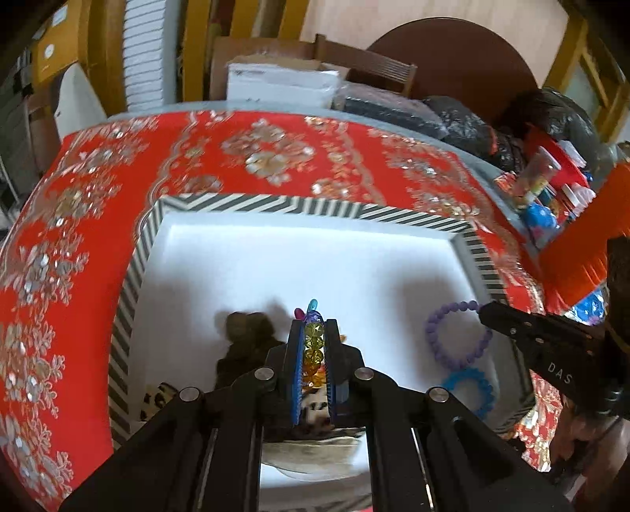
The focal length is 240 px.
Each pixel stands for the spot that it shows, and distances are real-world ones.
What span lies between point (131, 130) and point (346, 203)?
1.297 feet

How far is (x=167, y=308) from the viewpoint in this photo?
6.07 inches

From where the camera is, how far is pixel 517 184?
1.359ft

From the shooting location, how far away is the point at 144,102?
2.086 feet

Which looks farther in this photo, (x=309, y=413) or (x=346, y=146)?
(x=346, y=146)

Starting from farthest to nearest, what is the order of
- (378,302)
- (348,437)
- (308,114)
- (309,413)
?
(308,114) > (378,302) > (309,413) > (348,437)

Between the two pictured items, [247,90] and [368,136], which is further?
[247,90]

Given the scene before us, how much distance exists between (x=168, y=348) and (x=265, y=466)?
4.05 inches

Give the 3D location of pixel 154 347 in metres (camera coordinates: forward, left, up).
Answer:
(0.136, 0.114, -0.058)

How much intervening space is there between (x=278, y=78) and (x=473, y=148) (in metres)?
0.67

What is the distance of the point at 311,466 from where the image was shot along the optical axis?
0.10 metres

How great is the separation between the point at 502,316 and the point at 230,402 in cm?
19.3

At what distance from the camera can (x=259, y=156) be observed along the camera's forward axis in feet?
0.94

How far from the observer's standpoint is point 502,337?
0.626 ft

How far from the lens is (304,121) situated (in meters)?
0.37

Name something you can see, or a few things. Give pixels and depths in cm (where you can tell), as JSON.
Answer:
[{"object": "striped-rim tray", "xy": [252, 205], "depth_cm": 19.5}, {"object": "purple bead bracelet", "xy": [456, 335]}, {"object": "multicolour bead bracelet", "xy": [313, 342]}]

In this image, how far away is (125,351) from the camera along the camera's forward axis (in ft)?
0.36

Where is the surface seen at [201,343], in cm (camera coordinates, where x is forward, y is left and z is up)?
(14.8, 7.9, -5.4)
